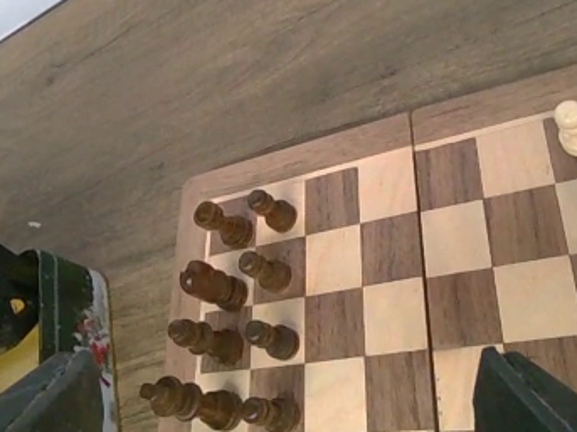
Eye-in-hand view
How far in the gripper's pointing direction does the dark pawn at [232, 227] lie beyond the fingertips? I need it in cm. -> 21.5 centimetres
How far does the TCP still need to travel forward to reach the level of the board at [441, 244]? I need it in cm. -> 16.9 centimetres
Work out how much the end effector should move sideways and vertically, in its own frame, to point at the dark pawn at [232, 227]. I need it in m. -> 0.026 metres left and 0.103 metres down
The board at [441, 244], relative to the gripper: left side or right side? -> right
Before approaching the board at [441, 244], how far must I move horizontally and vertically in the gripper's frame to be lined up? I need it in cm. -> 6.7 centimetres right and 8.2 centimetres down
